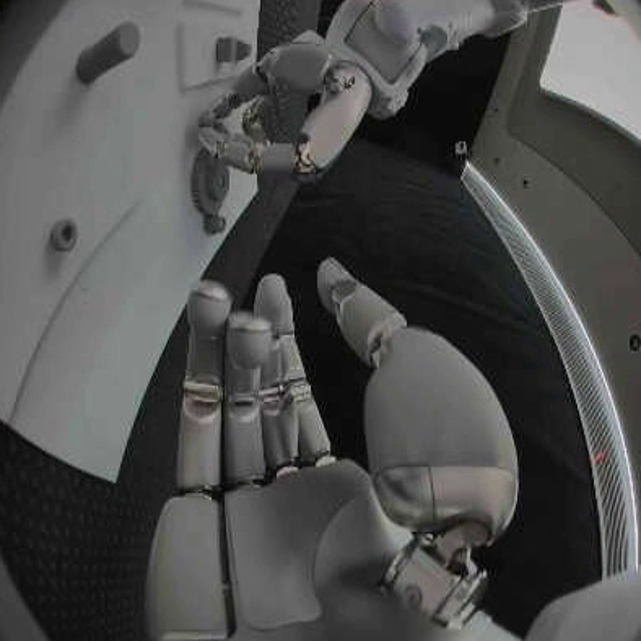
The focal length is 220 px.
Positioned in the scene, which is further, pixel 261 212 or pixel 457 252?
pixel 457 252

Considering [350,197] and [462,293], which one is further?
[350,197]

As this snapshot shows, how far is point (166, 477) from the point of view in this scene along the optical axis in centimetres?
19.8

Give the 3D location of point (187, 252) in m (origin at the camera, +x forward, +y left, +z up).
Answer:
(0.207, 0.143, 0.059)

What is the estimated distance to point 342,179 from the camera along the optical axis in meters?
1.447

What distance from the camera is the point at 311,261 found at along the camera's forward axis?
95.2cm

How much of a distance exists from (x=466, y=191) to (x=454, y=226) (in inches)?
35.02

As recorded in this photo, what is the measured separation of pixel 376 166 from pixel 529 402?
5.890 feet

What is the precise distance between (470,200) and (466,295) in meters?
1.421

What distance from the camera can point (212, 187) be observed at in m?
0.203

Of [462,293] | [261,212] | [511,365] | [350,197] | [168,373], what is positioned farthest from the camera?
[350,197]

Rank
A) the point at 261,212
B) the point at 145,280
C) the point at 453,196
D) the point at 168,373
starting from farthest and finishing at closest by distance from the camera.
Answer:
the point at 453,196, the point at 261,212, the point at 168,373, the point at 145,280

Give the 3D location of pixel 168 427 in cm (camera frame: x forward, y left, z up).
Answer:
(20.7, 18.0, -9.6)

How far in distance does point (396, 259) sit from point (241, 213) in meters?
0.876

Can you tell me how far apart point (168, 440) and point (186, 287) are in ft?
0.473

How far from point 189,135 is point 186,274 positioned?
114mm

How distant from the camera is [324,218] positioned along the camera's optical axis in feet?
3.756

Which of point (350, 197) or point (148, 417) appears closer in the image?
point (148, 417)

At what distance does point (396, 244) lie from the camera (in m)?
1.110

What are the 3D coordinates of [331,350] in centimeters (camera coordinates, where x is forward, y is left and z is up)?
(72.2, -3.6, -8.1)

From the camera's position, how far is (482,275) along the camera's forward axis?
1110 mm

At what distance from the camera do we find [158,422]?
0.189 m

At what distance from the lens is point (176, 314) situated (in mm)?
205
